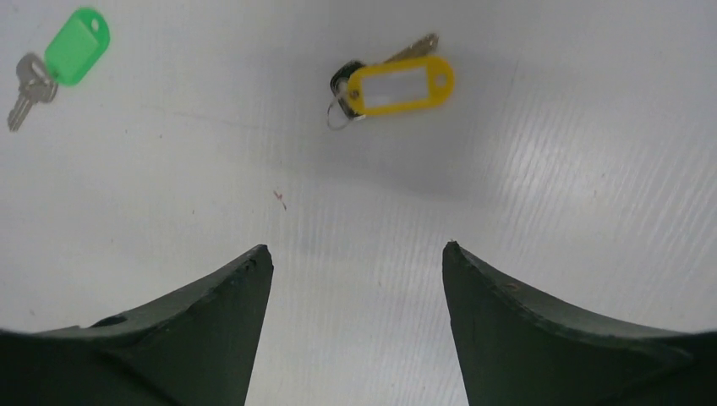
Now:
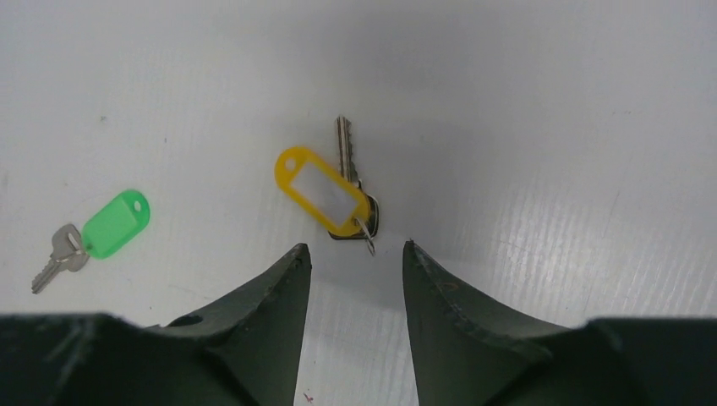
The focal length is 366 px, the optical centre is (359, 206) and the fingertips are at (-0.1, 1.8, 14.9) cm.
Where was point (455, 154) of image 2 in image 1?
out of view
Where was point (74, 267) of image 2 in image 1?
[46, 99]
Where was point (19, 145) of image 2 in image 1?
out of view
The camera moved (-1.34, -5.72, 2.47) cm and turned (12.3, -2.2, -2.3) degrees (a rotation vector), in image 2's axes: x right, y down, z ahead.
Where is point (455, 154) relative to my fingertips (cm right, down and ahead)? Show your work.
In image 1: out of view, so can't triangulate
Depth by eye: about 14.4 cm
Right of the camera = (x - centre x) * depth / focal length = (455 - 359) * 14.4 / 366 = 3.8 cm
Down from the camera = (y - centre y) * depth / focal length = (154 - 206) * 14.4 / 366 = -2.0 cm
From the fingertips = (right, down, depth) - fingertips = (3.8, -2.0, 14.4) - (-0.1, 1.8, 14.9) = (3.9, -3.8, -0.5) cm
Is that point where the fingertips would close? no
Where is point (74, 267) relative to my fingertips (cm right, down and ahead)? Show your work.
In image 1: (46, 99)
Lens distortion: small
Corrected for the turn = (46, 99) rotated by (-12.3, 2.2, 2.3) degrees = (84, 171)
Parallax in y = 171 - 267 = -96 px
Pixels from centre = 171 - 206 = -35 px
Depth = (focal length * move down - pixels from centre * move ahead) / parallax = (366 * (-5.72) - (-35) * 2.47) / (-96) = (-2093.52 - (-86.45)) / (-96) = -2007.07 / (-96) = 20.9 cm
Right of the camera: about -16.5 cm
Down from the camera: about 3.5 cm
From the fingertips = (right, down, depth) - fingertips = (-16.5, 3.5, 20.9) - (-0.1, 1.8, 14.9) = (-16.4, 1.7, 6.0) cm
Is that point where the fingertips would close? no
